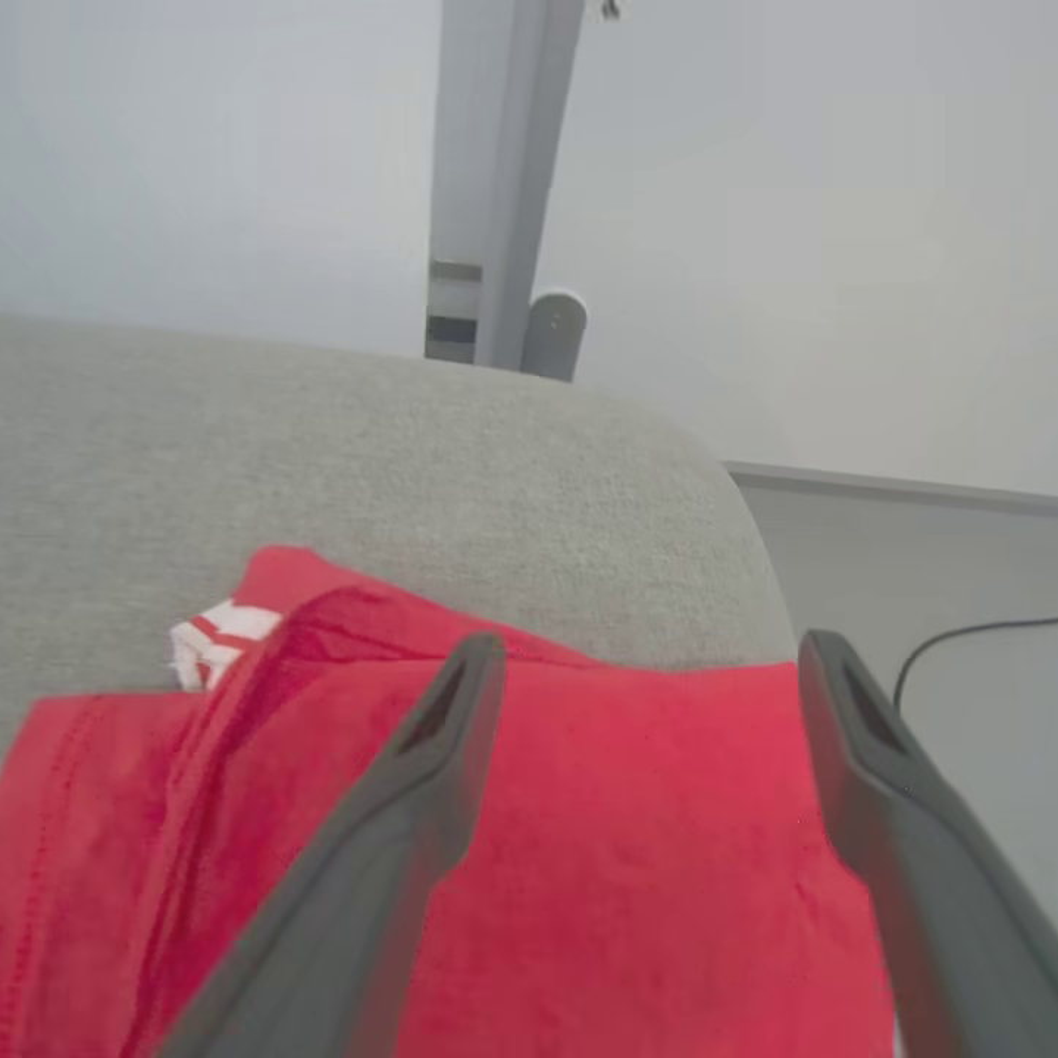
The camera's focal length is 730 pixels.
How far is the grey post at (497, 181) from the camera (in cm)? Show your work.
True size: about 7.2 cm
Endpoints: (432, 177), (551, 185)
Size in pixels = sqrt((551 - 432)^2 + (185 - 177)^2) = 119 px
Depth = focal length * true size / size in pixels = 730 * 7.2 / 119 = 44.2 cm
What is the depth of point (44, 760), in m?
0.172
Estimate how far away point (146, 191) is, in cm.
38.0
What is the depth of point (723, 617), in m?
0.315
